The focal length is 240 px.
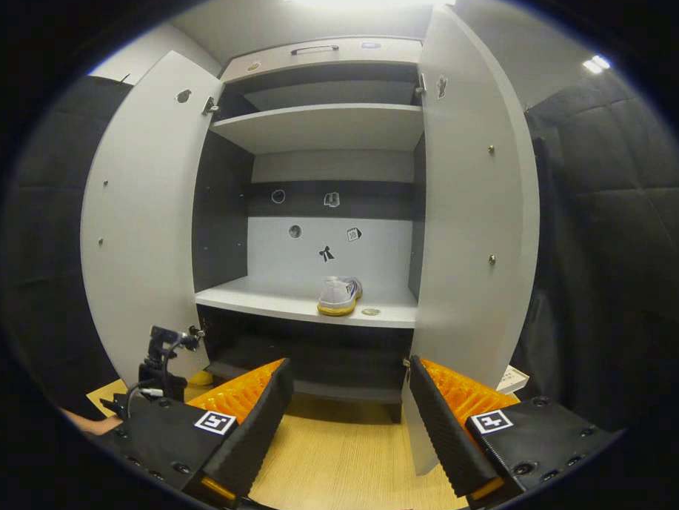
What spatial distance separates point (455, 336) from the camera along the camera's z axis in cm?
20.3

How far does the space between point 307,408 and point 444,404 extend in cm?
52.7

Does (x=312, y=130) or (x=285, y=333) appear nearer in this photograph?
(x=312, y=130)

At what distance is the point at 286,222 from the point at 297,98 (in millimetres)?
420

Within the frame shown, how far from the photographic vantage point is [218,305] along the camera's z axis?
0.437 meters

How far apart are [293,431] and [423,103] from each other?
0.801 m

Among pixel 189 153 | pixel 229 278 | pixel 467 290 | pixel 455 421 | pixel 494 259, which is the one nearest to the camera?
pixel 455 421

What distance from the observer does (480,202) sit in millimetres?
169

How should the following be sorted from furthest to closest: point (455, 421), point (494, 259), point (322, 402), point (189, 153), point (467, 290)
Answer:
point (322, 402), point (189, 153), point (467, 290), point (494, 259), point (455, 421)

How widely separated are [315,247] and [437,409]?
1.973 feet

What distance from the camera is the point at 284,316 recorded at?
414 millimetres

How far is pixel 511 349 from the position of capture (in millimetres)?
117

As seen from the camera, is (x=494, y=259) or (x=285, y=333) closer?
(x=494, y=259)

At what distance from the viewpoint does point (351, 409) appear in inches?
18.19

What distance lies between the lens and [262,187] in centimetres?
66.0

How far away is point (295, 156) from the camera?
63.9cm

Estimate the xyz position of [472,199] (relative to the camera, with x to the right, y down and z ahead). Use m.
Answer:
(0.118, -0.058, 0.183)

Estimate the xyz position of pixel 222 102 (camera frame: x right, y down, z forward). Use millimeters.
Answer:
(-291, -422, 408)

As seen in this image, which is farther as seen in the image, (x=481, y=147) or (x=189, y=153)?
(x=189, y=153)

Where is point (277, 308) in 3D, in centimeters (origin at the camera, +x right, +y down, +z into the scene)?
(-12.0, 11.4, 43.2)

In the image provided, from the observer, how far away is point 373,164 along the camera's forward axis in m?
0.618

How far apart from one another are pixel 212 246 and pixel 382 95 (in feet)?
2.042

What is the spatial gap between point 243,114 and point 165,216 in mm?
396
